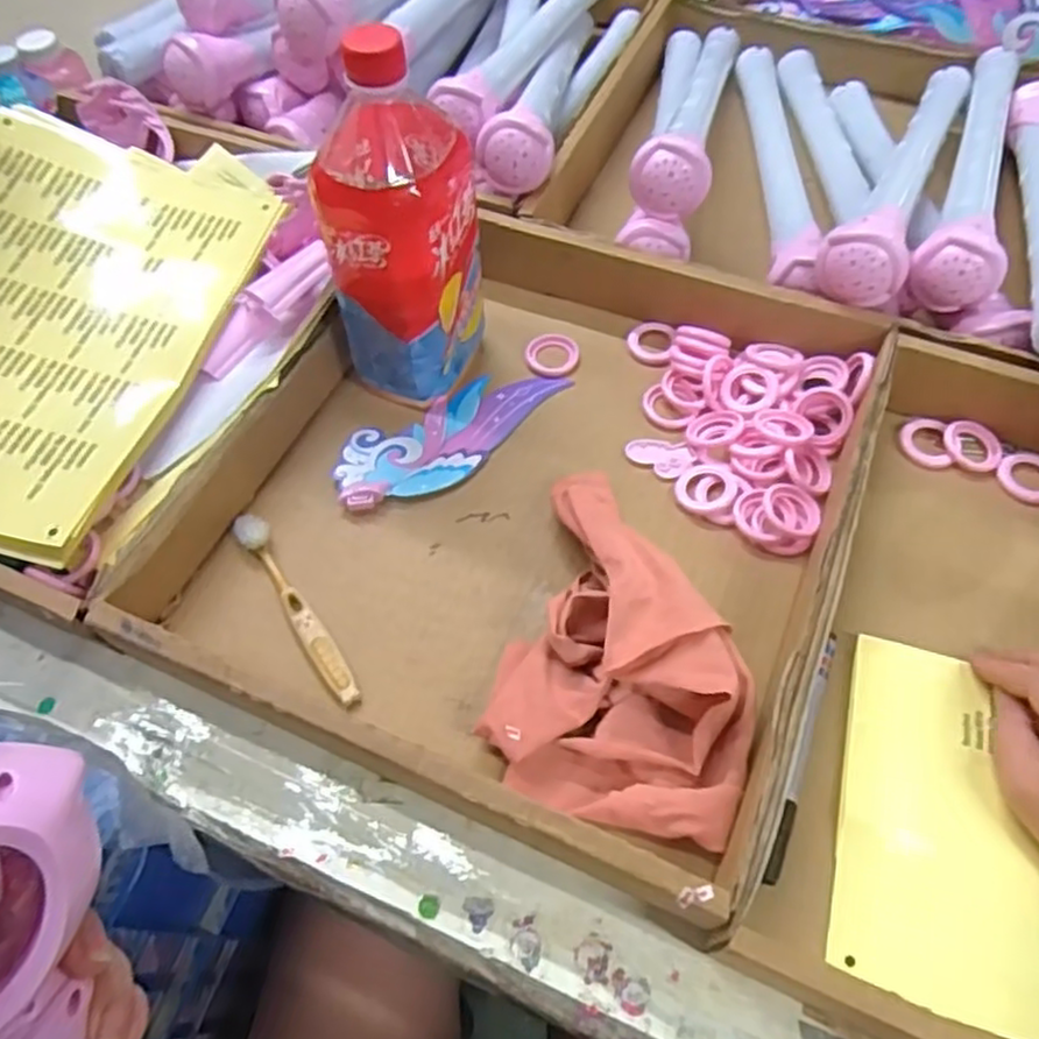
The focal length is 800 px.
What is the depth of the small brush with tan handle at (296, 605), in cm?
46.1
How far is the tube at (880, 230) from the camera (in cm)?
57.9
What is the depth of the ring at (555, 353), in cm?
56.6
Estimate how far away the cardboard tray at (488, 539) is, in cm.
47.2
